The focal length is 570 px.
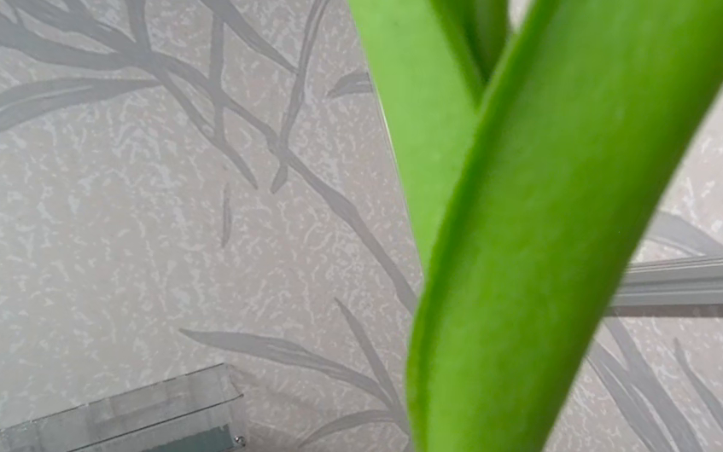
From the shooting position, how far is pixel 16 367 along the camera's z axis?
2.235 feet

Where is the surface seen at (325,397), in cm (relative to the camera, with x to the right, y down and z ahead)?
(-4.3, 21.7, 77.2)

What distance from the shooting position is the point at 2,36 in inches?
28.34

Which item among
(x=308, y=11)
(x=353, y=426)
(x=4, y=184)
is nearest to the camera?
(x=4, y=184)

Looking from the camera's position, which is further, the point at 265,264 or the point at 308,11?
the point at 308,11

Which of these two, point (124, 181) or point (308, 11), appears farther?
point (308, 11)

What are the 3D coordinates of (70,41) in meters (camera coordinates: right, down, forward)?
(-0.311, -0.186, 0.739)

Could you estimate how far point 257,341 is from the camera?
756mm

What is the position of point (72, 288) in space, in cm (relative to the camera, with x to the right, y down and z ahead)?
(-30.9, 7.0, 70.6)

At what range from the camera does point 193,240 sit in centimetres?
75.0

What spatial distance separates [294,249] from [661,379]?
1.567 feet

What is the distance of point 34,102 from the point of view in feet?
2.362

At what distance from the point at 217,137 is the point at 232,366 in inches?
10.45

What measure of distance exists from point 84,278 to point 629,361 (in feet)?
1.962

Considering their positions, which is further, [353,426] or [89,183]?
[353,426]

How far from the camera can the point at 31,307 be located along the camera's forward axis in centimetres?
69.3

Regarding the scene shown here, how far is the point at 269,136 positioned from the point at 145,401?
0.335 m

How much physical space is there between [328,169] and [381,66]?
73.5 cm

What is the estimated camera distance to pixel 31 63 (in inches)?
28.53

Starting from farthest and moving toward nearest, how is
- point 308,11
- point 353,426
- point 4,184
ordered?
point 308,11 > point 353,426 > point 4,184

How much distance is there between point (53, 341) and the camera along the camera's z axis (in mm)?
694

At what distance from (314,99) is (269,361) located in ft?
1.079

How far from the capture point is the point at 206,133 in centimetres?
77.1
